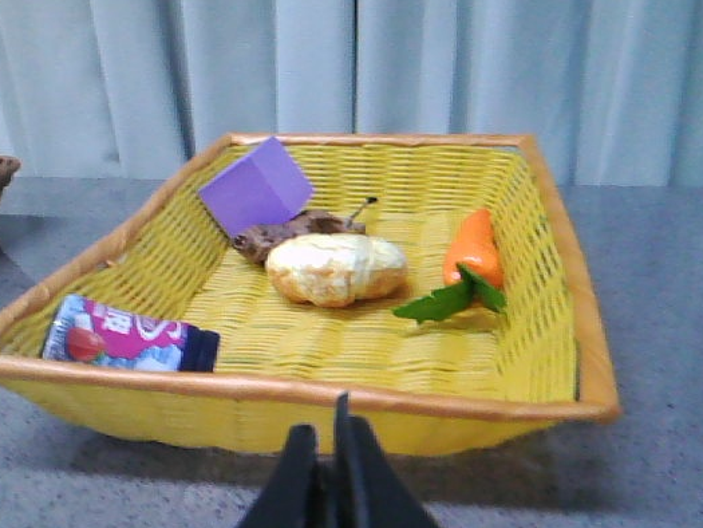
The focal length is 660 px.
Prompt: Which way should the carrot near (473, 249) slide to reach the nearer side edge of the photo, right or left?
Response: right

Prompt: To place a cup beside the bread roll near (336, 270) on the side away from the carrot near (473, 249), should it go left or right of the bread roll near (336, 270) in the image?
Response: left

